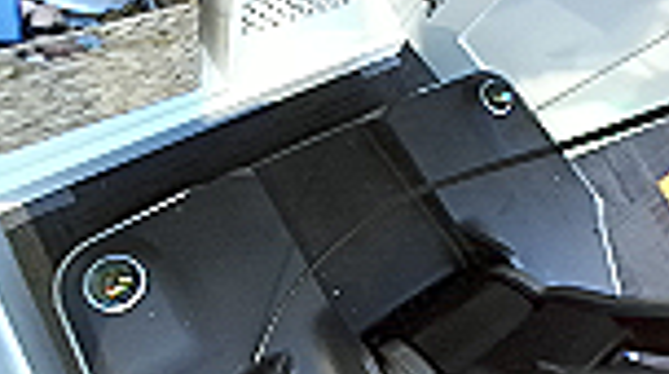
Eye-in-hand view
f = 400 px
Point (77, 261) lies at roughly 38.3 cm from the camera.
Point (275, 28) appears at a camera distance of 74.8 cm.
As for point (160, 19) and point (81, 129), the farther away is point (81, 129).
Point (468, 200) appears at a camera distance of 51.5 cm.
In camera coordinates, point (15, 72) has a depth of 43.1 cm.
